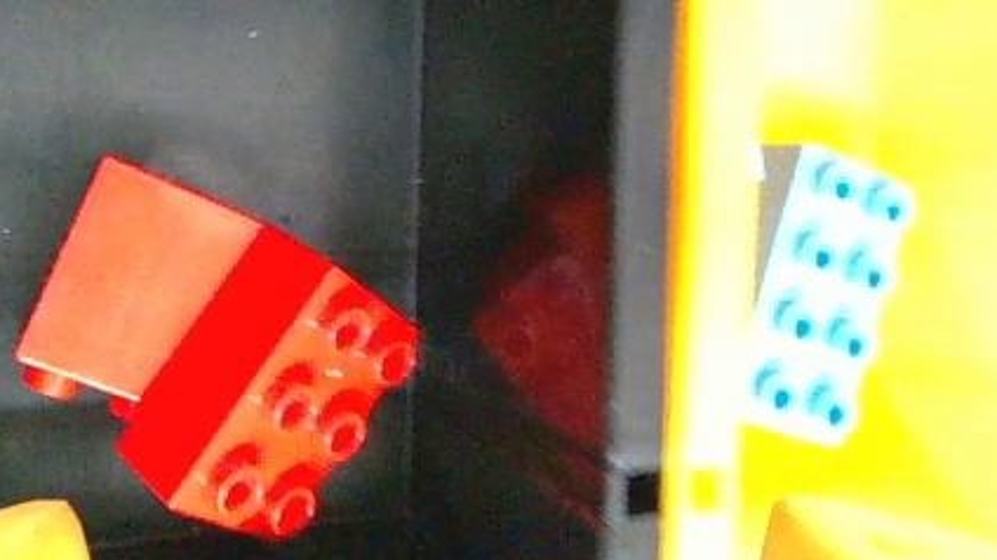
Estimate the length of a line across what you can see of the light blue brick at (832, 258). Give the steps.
Real span ≈ 6.5 cm
Opposite edges: (819, 443), (840, 154)
Apparent span = √((840 - 819)² + (443 - 154)²) = 290 px
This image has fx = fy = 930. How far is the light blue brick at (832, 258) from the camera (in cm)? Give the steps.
Distance from the camera = focal length × real span / apparent span = 930 × 6.5 / 290 = 20.8 cm
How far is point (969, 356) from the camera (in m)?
0.207
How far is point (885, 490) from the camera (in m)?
0.224
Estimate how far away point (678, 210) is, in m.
0.128
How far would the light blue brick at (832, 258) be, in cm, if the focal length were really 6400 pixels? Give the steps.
Distance from the camera = focal length × real span / apparent span = 6400 × 6.5 / 290 = 143.4 cm
